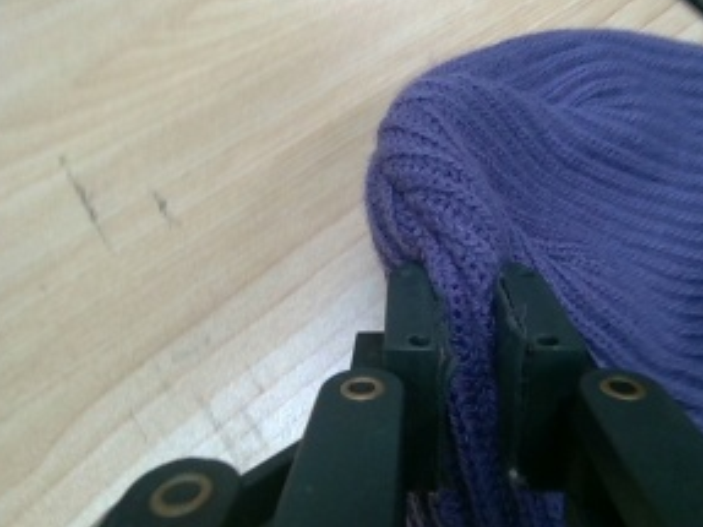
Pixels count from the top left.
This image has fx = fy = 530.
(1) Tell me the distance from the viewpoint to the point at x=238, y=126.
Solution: 0.193m.
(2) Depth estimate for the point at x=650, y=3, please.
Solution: 0.190m.
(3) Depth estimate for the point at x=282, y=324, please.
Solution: 0.167m.
